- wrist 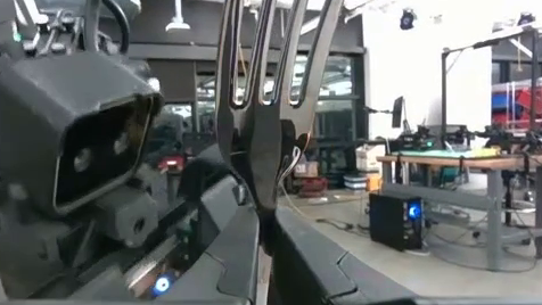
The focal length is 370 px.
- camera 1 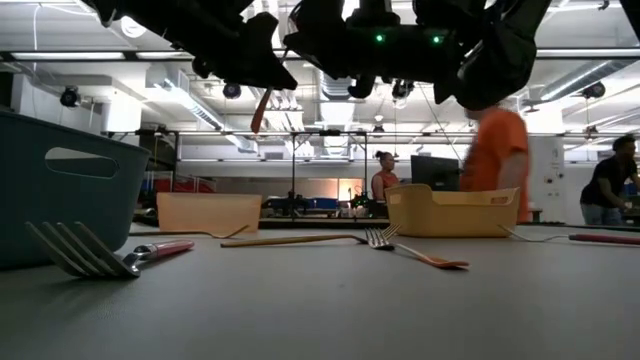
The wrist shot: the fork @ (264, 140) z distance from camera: 0.1 m.
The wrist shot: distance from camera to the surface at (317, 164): 5.7 m.
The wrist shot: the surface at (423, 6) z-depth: 5.3 m.
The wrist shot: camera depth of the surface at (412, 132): 3.9 m.
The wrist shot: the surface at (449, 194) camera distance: 3.2 m.
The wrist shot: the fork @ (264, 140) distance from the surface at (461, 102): 5.0 m.
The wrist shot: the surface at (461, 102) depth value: 4.5 m.
